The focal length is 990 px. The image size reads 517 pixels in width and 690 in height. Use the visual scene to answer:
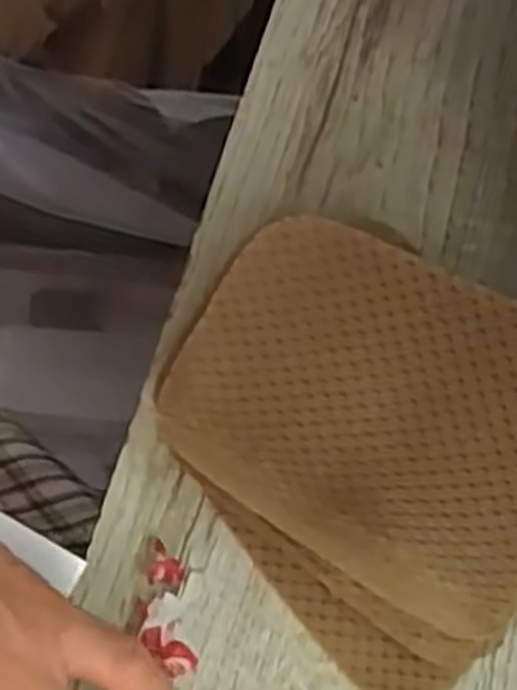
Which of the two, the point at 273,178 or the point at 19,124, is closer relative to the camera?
the point at 273,178

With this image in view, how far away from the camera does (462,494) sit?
0.959 ft

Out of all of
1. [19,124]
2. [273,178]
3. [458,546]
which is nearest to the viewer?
[458,546]

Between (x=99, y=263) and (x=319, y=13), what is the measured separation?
0.476 meters

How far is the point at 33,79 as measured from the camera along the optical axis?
1.776 ft

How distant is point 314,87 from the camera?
1.249ft

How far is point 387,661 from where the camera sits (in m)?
0.301

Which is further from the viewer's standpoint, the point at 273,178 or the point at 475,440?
the point at 273,178

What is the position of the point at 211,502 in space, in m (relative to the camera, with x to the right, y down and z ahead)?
(-0.015, 0.051, 0.316)

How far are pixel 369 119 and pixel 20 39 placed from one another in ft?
1.037

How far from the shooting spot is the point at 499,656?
0.305 metres

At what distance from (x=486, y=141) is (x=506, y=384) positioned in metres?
0.116

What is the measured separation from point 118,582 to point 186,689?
0.040 m

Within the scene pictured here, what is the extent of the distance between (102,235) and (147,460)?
1.688 ft

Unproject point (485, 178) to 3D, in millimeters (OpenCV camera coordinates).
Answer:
(80, -58, 368)

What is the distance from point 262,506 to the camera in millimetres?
292

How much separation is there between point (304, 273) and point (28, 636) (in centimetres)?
13.4

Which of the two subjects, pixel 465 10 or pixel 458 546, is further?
pixel 465 10

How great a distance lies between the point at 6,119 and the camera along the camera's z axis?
1.896 ft

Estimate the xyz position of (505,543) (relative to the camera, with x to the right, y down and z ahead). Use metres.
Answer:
(0.072, 0.058, 0.287)

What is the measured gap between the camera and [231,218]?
352mm

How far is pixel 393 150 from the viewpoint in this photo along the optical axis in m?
0.369

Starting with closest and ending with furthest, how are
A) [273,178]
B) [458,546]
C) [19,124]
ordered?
[458,546] → [273,178] → [19,124]
